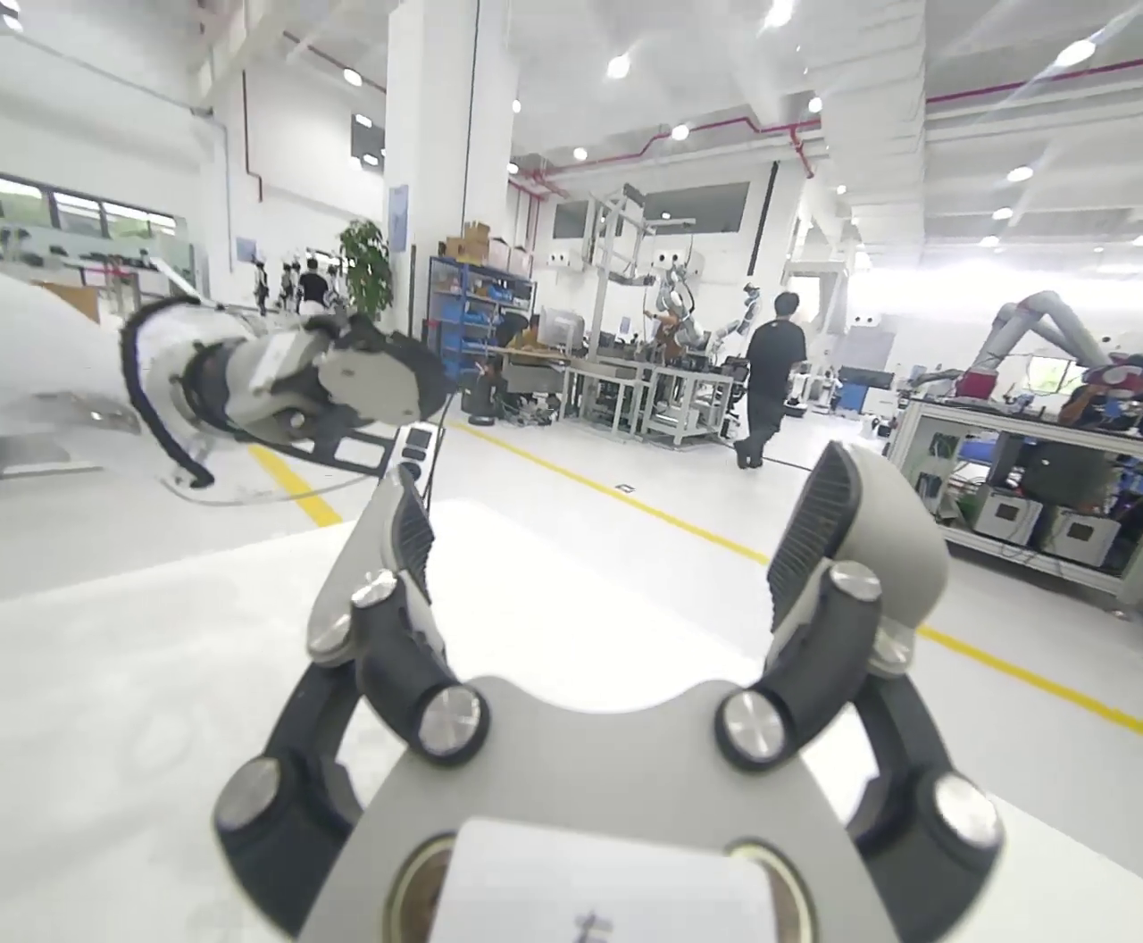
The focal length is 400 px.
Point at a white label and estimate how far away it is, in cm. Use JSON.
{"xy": [518, 882], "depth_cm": 4.2}
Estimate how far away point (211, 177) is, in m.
5.195
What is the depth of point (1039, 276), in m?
4.752
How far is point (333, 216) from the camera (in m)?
5.970
